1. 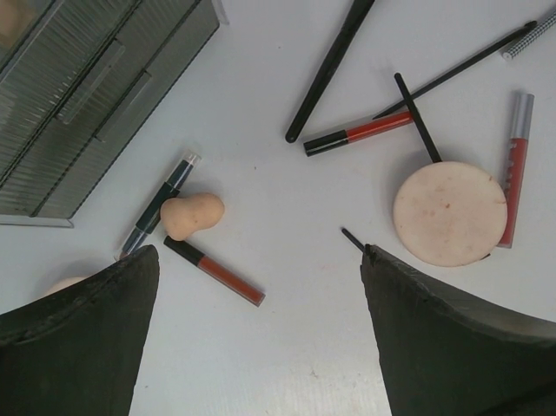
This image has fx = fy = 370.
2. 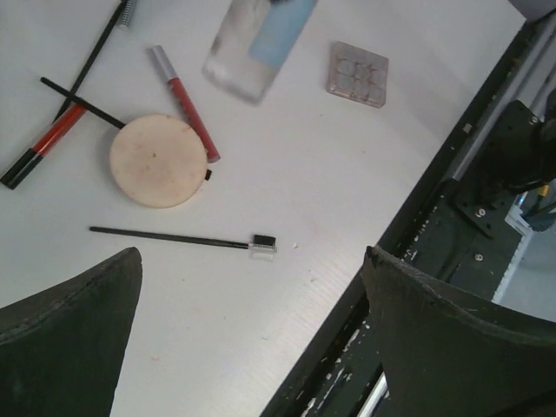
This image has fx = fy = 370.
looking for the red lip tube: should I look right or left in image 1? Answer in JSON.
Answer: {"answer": "right"}
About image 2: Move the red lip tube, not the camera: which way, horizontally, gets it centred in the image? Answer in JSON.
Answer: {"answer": "right"}
